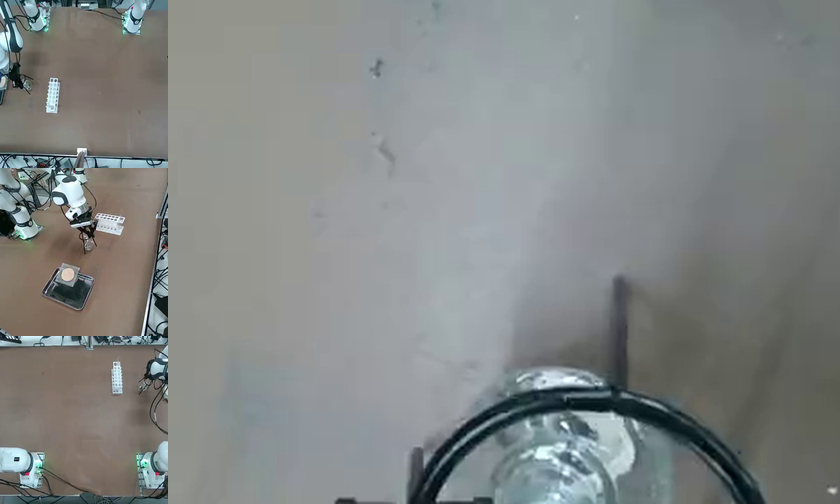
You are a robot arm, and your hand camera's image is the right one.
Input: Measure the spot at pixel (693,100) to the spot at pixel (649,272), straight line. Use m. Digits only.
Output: 0.064
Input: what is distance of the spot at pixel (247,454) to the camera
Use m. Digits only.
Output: 0.291
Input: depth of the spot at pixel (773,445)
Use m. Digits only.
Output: 0.260
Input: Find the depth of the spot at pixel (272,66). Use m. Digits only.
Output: 0.286
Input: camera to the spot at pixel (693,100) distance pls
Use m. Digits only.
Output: 0.263
